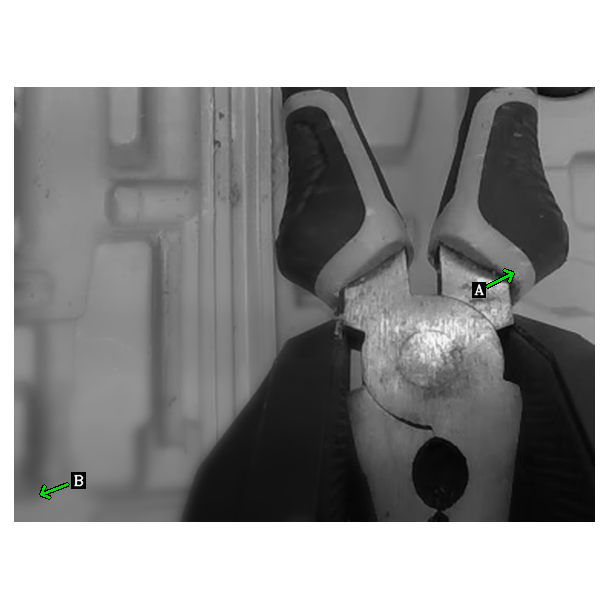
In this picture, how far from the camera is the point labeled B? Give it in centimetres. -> 16.5
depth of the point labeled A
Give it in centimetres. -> 8.6
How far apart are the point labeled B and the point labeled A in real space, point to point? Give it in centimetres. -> 13.7
